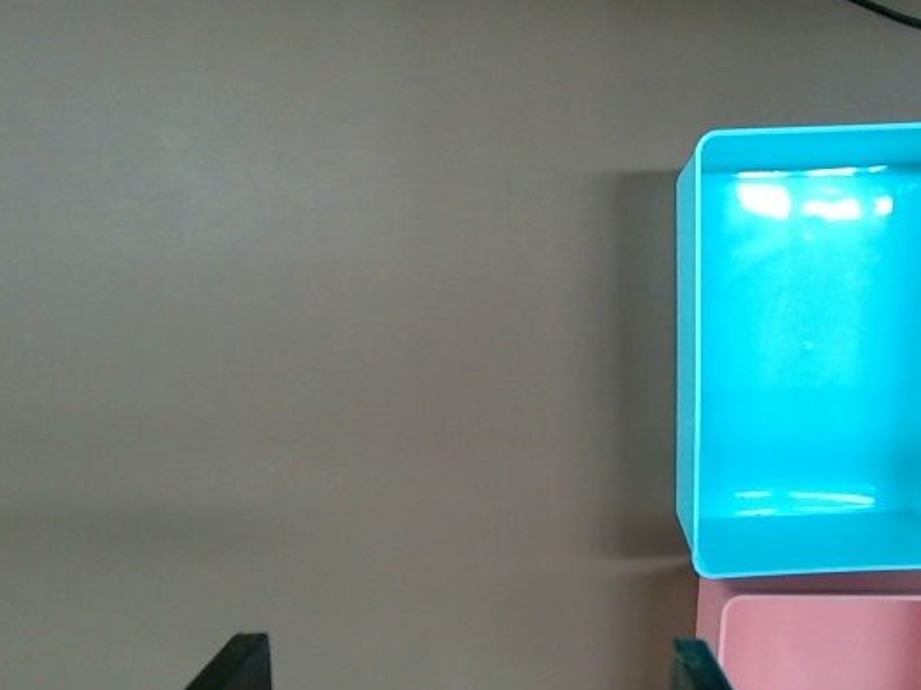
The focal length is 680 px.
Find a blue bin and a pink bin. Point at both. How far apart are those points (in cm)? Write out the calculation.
Blue bin: pixel (860, 261), depth: about 56.1 cm
Pink bin: pixel (898, 666), depth: about 62.5 cm
Gap in the image plane: about 36.7 cm
Depth gap = 62.5 - 56.1 = 6.4 cm
Total distance = sqrt(gap in the image plane^2 + depth gap^2) = sqrt(36.7^2 + 6.4^2) = 37.3 cm
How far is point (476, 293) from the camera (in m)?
0.566
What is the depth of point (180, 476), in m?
0.595
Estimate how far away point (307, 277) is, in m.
0.564
